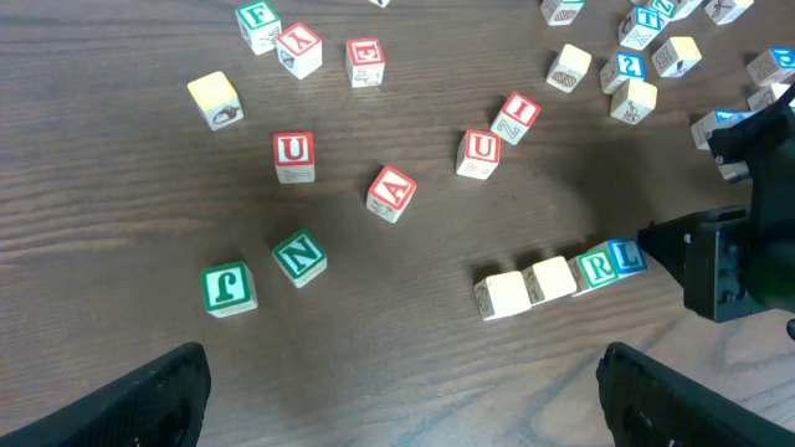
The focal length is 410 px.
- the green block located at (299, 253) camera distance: 28.9 cm
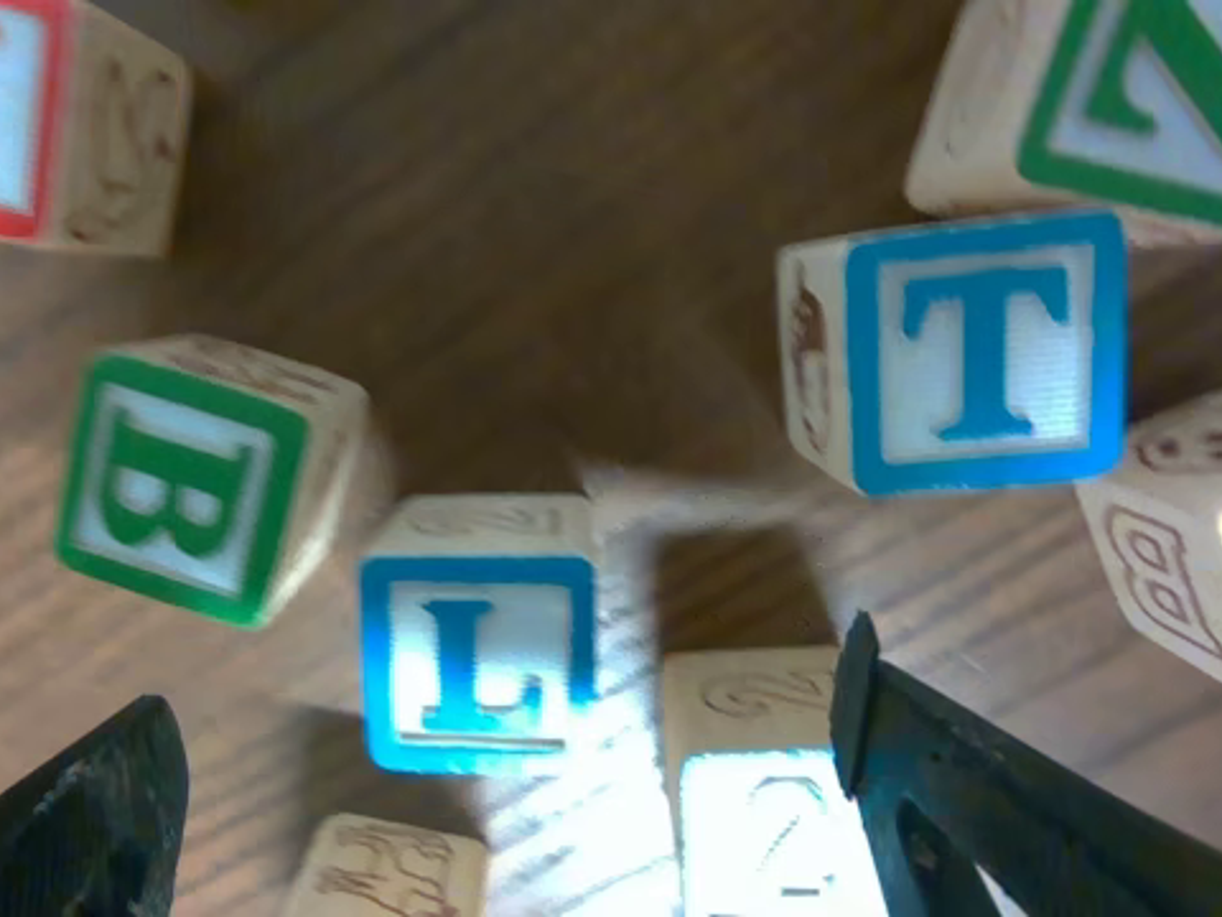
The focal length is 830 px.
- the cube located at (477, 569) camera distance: 10.2 cm
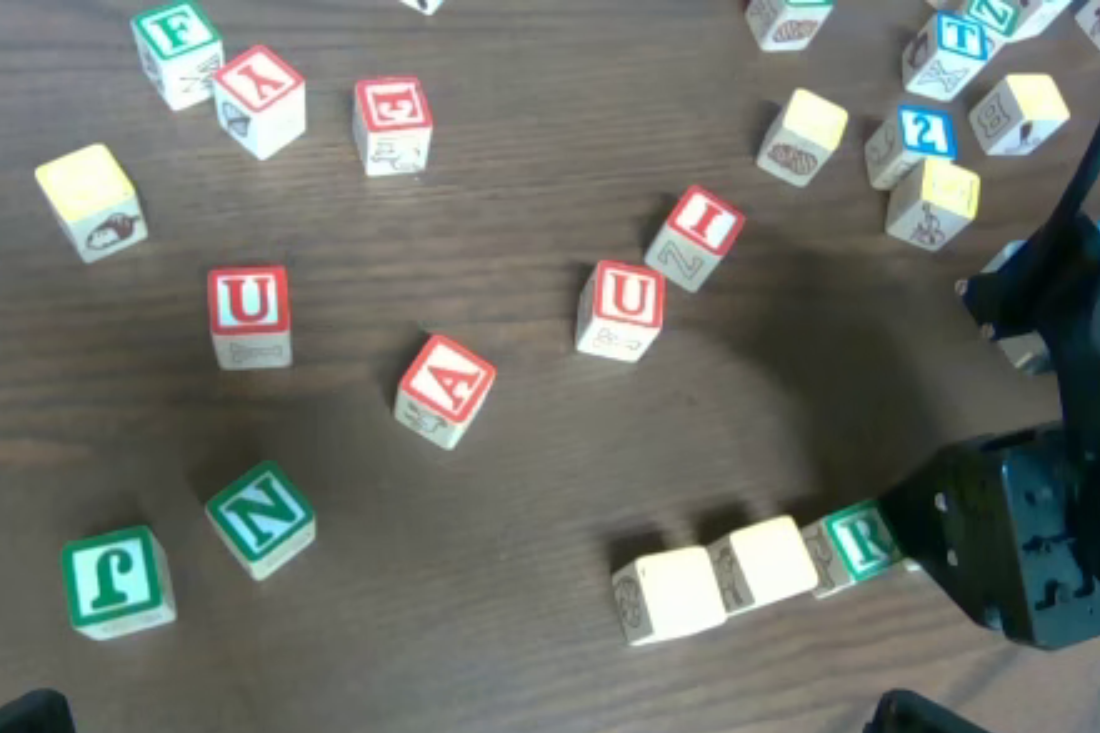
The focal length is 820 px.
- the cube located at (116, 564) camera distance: 27.4 cm
